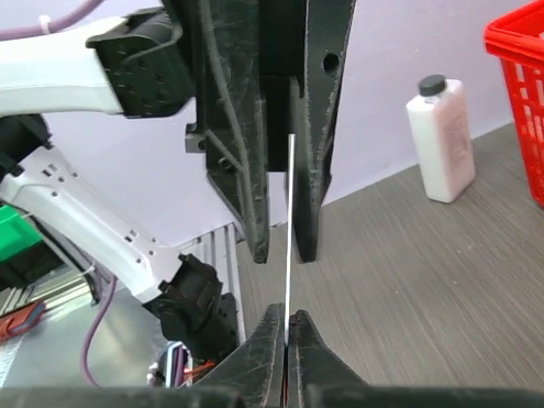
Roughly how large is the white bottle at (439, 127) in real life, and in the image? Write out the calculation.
Actual size ≈ 18.2 cm
Edges: (432, 75), (449, 202)
Size in the image = √((449 − 432)² + (202 − 75)²) = 128 px
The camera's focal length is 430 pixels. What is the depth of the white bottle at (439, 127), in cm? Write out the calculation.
Distance = focal length × actual size ÷ size in the image = 430 × 18.2 ÷ 128 = 61.1 cm
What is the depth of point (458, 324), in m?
0.492
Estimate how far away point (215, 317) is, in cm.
55.6
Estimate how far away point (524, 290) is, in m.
0.491
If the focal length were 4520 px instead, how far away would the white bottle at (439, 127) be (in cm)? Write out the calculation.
Distance = focal length × actual size ÷ size in the image = 4520 × 18.2 ÷ 128 = 642.7 cm
